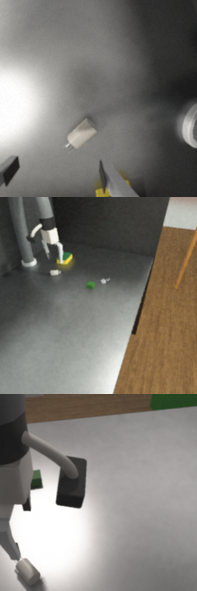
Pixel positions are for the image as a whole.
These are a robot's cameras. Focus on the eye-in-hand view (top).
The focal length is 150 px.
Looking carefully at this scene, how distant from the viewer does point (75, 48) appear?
220 mm

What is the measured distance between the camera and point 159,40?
0.23m

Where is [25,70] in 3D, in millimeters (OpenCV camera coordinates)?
(-115, -46, 216)

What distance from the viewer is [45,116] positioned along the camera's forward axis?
0.756 feet

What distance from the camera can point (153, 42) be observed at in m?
0.23

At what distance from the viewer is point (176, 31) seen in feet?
0.76

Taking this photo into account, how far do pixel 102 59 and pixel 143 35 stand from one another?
0.265 feet

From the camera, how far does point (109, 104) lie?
0.24m

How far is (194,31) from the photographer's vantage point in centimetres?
23.6

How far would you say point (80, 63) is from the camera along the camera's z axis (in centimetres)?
22.4

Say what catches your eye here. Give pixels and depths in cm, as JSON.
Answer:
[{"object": "plug", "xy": [81, 134], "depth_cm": 21.4}]

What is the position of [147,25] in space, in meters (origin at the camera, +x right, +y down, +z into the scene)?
(0.086, -0.121, 0.226)
